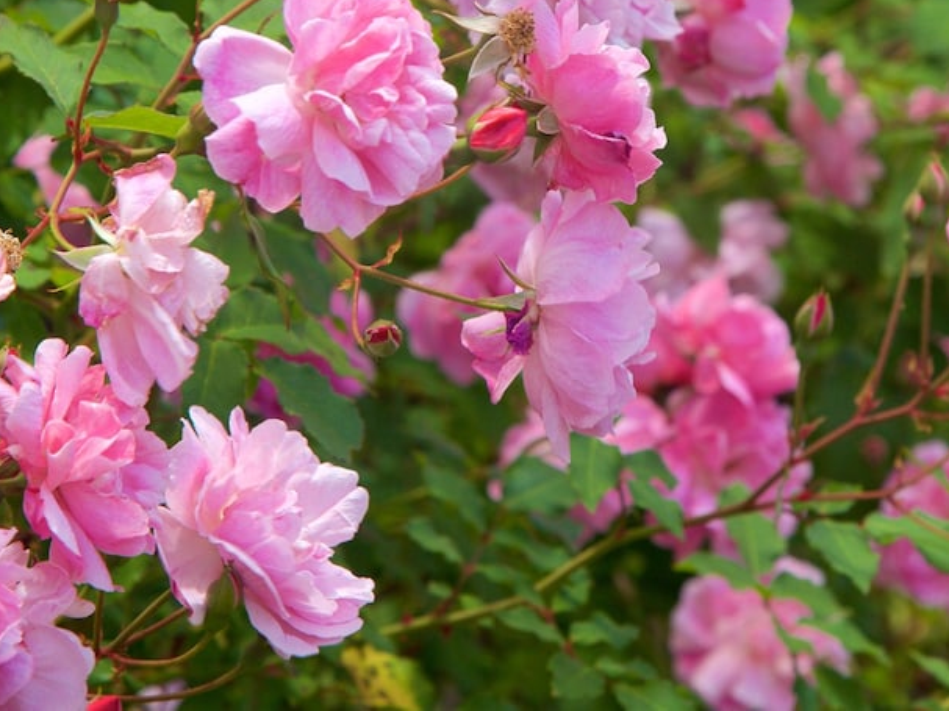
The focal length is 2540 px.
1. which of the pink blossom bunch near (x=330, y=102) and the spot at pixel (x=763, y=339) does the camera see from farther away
spot at pixel (x=763, y=339)
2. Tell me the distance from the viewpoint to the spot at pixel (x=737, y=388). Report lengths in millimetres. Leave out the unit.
954
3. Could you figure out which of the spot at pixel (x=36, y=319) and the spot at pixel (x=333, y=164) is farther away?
spot at pixel (x=36, y=319)
